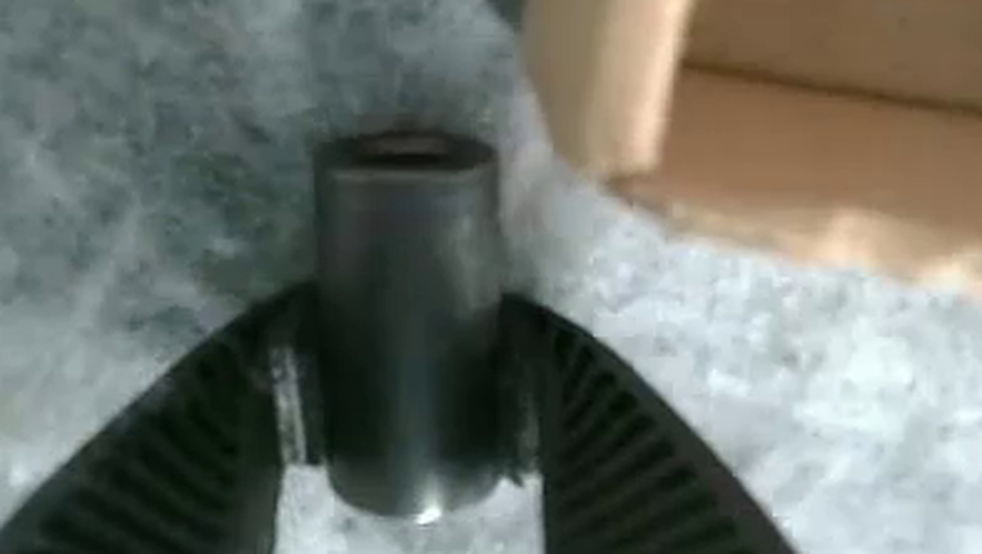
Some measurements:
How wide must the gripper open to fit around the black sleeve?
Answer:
1.9 centimeters
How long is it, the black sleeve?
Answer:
3.5 centimeters
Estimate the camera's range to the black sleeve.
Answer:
9.3 centimeters
